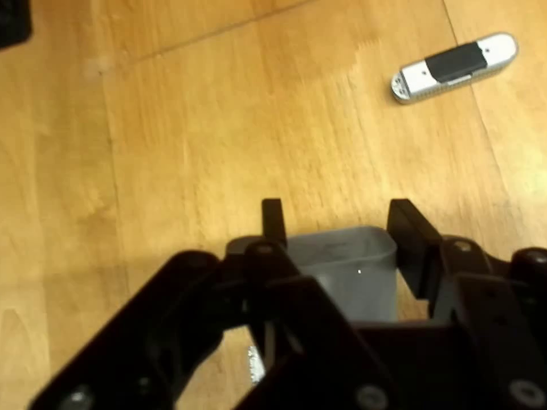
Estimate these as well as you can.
Which one's further back, the spot at pixel <62, 337> or the spot at pixel <330, 240>? Answer in a sentence.

I'd go with the spot at pixel <62, 337>.

Depth to the spot at pixel <405, 41>, please. In cm, please. A rough figure will do. Answer in a sentence.

It's roughly 35 centimetres from the lens.

How far is the spot at pixel <184, 187> from where the picture was taken (cm)? A rough figure will do. Tell me briefly.

37 centimetres, roughly.

